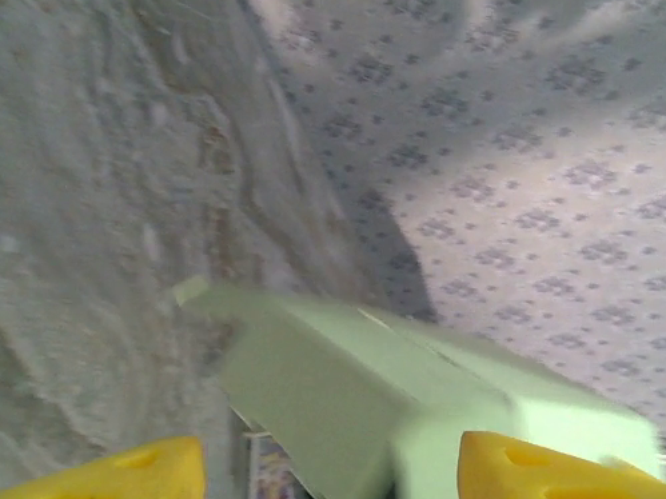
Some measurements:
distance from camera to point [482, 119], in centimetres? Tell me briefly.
Relative to the camera, point [482, 119] sits at a depth of 57.0 centimetres.
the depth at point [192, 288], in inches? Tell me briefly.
From where the picture was taken, point [192, 288] is about 18.5 inches away.
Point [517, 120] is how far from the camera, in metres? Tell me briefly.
The camera sees point [517, 120] at a depth of 0.558 metres.
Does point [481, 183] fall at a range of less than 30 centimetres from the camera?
No
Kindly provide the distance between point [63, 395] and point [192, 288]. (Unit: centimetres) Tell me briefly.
The actual distance between point [63, 395] and point [192, 288] is close to 14.3 centimetres.
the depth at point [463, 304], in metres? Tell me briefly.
The estimated depth of point [463, 304] from the camera is 0.788 metres.
